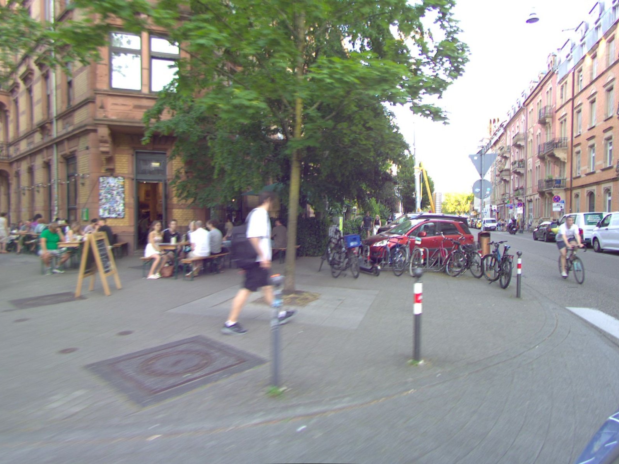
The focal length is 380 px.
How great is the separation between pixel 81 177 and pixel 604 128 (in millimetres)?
32861

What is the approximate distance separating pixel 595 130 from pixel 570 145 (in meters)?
4.98

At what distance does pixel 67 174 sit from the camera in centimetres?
1575

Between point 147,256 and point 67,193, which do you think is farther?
point 67,193

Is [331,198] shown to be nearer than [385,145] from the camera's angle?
No

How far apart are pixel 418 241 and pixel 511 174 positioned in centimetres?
5607

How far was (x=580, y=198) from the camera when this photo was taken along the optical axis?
3222 centimetres

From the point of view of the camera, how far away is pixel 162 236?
9.42 metres

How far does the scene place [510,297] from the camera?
24.9ft

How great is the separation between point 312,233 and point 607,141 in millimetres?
25326

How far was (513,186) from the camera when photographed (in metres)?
57.2

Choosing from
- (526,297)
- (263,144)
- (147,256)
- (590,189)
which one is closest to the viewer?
(526,297)

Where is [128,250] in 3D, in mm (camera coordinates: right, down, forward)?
(-6384, 623, 13653)

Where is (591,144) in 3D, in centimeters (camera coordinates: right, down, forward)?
(2190, -657, 2951)

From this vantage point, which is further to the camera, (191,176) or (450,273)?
(191,176)

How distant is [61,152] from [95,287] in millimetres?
10427

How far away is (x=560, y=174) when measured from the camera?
1344 inches

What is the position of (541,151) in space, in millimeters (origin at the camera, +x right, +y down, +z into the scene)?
(23895, -7975, 39156)

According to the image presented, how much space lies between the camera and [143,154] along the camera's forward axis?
14111 millimetres

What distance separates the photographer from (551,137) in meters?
39.1

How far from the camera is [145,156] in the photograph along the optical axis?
14.1 meters

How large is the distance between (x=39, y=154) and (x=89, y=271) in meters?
13.8

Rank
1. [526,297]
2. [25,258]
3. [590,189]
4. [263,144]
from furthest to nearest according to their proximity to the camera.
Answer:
[590,189] → [25,258] → [263,144] → [526,297]
